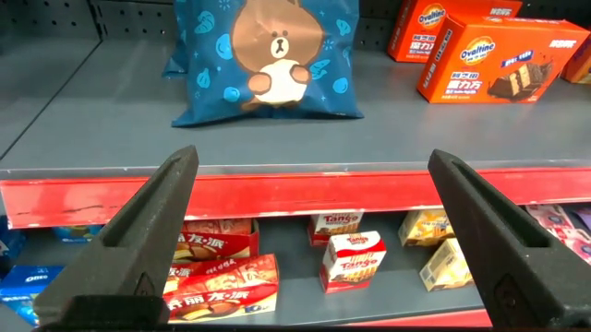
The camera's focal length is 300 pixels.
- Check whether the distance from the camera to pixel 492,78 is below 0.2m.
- no
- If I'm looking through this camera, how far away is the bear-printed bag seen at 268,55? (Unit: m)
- 0.295m
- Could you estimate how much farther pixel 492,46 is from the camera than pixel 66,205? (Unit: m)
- 0.110m
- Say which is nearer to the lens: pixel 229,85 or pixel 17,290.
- pixel 229,85
